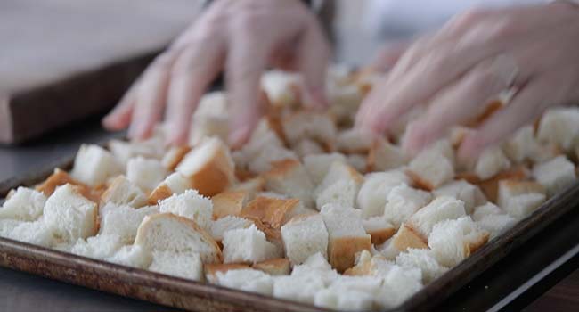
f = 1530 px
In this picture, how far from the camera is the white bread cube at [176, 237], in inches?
27.2
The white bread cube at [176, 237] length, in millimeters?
38
